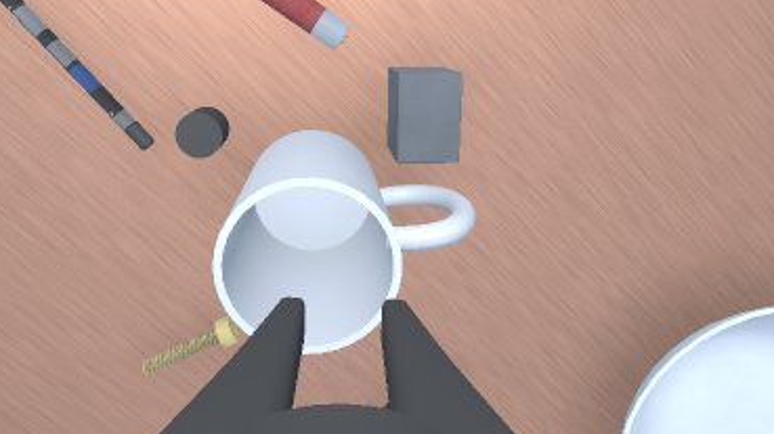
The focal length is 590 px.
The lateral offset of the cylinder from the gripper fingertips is 6.6cm left.
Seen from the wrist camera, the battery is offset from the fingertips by 2.2cm left.
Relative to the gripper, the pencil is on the left.
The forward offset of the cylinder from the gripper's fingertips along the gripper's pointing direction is 11.5cm.
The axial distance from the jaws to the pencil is 12.6cm.
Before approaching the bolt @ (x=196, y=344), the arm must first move 8.0cm left and 7.7cm down.
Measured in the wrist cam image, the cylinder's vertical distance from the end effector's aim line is 3.8cm up.
